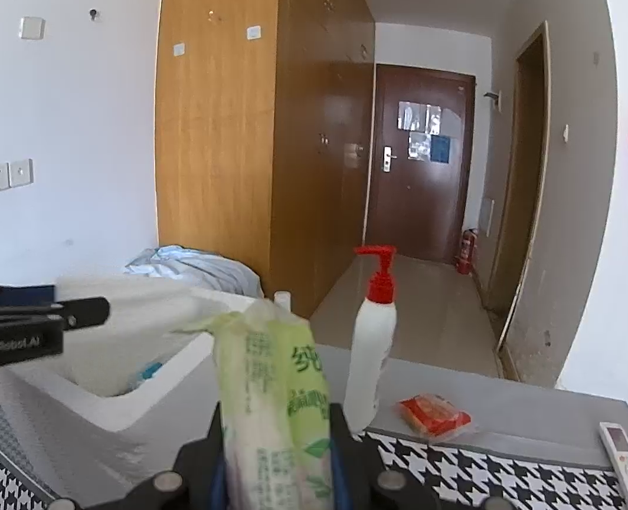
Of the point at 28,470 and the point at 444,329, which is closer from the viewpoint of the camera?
the point at 28,470

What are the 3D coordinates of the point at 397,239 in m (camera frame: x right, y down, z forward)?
(0.891, -0.180, 3.812)

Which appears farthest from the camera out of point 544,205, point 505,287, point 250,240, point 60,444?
point 505,287

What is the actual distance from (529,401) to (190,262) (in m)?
1.361

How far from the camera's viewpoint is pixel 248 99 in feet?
4.401

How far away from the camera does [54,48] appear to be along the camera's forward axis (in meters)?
0.872

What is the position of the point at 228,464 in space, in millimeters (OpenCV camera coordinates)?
(-21, 52, 78)

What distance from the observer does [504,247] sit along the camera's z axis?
247.6 centimetres

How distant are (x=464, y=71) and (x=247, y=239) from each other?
3090mm

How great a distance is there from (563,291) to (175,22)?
6.646 ft

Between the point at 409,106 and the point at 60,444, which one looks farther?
the point at 409,106

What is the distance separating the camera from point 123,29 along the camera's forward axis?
3.766ft

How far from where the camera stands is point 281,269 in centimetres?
165.6

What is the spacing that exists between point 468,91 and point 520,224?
5.411 ft

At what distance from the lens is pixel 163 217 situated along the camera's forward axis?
1.602 meters

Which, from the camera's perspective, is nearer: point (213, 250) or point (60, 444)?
point (60, 444)

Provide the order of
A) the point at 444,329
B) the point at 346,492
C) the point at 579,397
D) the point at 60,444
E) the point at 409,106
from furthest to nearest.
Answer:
1. the point at 409,106
2. the point at 444,329
3. the point at 579,397
4. the point at 60,444
5. the point at 346,492

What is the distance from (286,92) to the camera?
55.63 inches

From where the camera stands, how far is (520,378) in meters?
1.529

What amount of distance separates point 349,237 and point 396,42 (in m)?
2.186

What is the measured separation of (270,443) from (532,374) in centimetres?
174.7

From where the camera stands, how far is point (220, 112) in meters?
1.385

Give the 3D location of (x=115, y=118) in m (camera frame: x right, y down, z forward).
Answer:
(-0.776, -0.594, 1.248)
